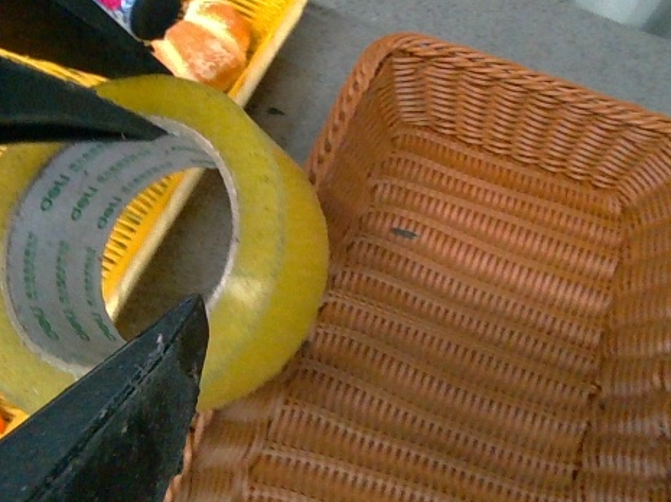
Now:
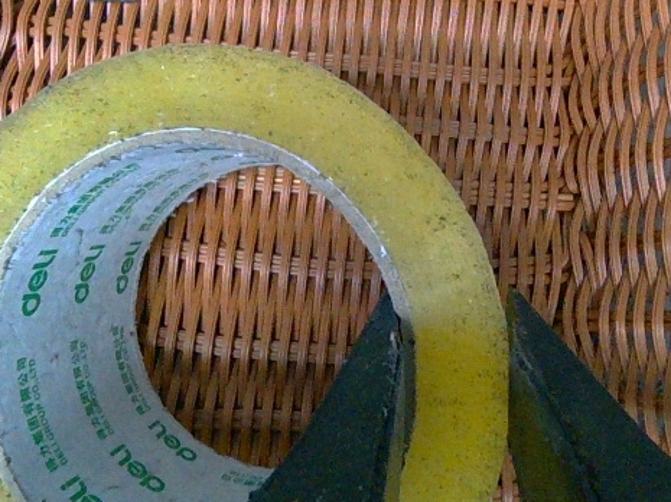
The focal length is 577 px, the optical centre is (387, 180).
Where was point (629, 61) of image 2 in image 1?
[634, 329]
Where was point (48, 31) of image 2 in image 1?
[372, 241]
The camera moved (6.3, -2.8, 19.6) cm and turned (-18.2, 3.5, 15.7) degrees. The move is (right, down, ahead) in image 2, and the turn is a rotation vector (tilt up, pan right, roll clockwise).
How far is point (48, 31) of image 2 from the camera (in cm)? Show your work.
In image 1: (372, 241)
Lens distortion: small
Without the rotation = (372, 241) rotated by (18.2, -3.5, -15.7) degrees = (328, 65)
Disparity in x = 328 - 48 = 280 px
Pixels from centre = 328 - 387 = -59 px
Depth = (focal length * move right - pixels from centre * move ahead) / disparity = (577 * 6.3 - (-59) * 19.6) / 280 = (3635.1 - (-1156.4)) / 280 = 4791.5 / 280 = 17.1 cm
